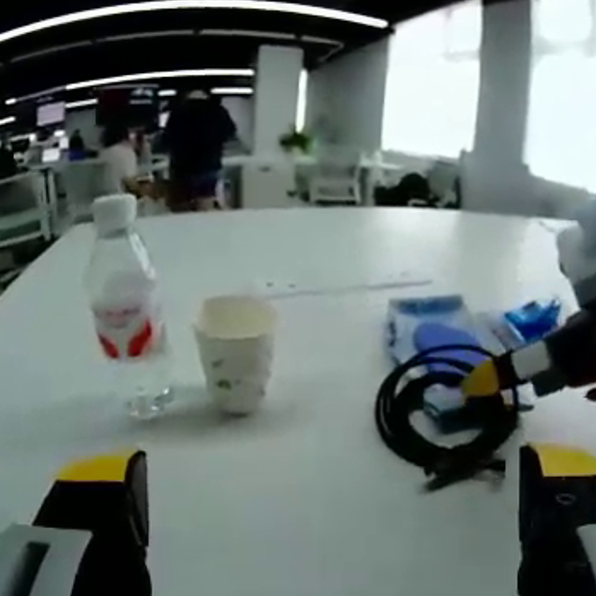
The span of the paper cup along its longest direction is 4 inches.
